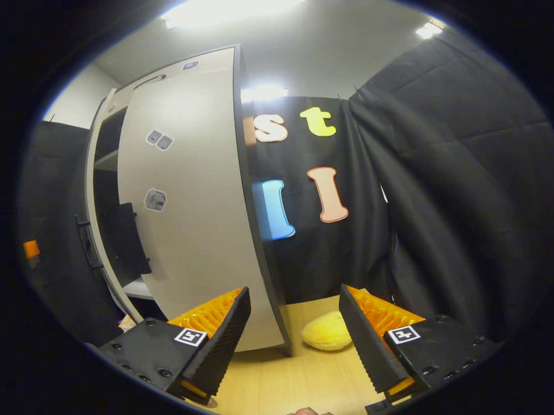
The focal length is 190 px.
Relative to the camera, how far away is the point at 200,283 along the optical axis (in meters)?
0.302

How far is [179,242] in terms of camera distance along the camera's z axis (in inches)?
11.33

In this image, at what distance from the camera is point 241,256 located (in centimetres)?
32.3

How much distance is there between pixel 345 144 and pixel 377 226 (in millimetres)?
566

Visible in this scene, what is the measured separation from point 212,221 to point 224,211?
0.029 meters

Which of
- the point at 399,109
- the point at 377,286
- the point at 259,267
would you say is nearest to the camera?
the point at 259,267

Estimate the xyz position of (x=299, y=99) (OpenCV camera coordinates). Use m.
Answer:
(0.134, -0.852, 1.067)

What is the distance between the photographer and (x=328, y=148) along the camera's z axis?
0.949 meters

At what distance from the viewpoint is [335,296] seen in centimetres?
78.2

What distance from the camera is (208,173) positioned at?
299 millimetres

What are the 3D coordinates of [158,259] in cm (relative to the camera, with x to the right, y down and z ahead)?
(-22.0, 10.4, 27.6)

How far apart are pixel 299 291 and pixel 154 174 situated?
2.728 feet

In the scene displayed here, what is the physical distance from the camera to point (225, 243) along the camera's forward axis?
0.314 metres

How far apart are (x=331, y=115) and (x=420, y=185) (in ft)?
2.534

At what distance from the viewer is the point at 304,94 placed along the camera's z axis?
1.197m

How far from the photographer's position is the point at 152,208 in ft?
0.879

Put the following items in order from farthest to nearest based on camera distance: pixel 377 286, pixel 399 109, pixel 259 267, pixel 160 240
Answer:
pixel 377 286
pixel 399 109
pixel 259 267
pixel 160 240

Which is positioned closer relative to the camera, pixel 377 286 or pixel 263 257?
pixel 263 257

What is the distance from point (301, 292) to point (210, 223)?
71.8cm

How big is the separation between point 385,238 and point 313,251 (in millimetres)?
403

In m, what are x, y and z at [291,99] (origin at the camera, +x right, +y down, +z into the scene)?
(0.077, -0.841, 1.059)

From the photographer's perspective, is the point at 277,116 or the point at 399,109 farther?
the point at 277,116
